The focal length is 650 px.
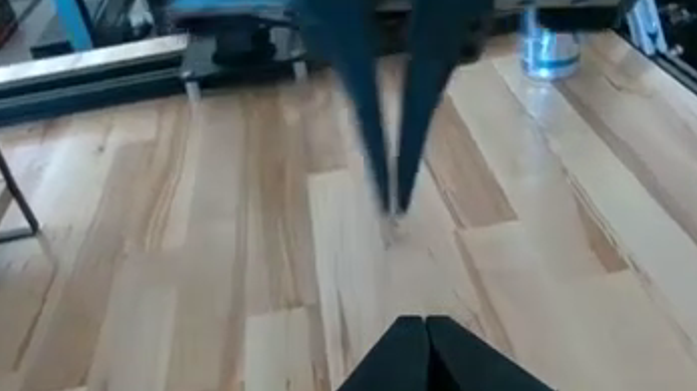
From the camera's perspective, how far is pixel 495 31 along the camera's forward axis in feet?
2.231

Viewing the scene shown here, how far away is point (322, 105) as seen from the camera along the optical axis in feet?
1.974

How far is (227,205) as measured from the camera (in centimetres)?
48.3

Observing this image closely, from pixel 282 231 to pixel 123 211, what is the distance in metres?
0.136

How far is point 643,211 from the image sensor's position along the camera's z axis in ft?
1.322

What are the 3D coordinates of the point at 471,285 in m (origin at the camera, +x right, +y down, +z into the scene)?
(0.071, 0.052, 0.372)

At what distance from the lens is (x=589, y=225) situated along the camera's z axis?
1.311ft

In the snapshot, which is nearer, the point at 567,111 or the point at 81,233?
the point at 81,233

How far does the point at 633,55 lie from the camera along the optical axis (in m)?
0.595

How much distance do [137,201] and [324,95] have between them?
20.3 centimetres

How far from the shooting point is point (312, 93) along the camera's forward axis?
62.6 centimetres

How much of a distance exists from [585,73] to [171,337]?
41.9cm

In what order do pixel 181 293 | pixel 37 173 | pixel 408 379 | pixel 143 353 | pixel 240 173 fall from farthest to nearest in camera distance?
pixel 37 173
pixel 240 173
pixel 181 293
pixel 143 353
pixel 408 379

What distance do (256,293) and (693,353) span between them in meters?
0.241

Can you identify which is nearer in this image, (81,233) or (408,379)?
(408,379)

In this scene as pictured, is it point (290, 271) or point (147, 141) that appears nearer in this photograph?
point (290, 271)

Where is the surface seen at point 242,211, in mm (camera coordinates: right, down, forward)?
(-76, 12, 472)

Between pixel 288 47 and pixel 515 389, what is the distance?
2.053 ft

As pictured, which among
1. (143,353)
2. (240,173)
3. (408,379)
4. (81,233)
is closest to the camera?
(408,379)

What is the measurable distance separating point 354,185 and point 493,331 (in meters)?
0.178

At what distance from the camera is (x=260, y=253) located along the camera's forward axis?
1.402ft

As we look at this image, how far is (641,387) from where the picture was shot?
294 mm

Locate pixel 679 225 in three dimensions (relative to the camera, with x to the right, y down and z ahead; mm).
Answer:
(201, 18, 387)
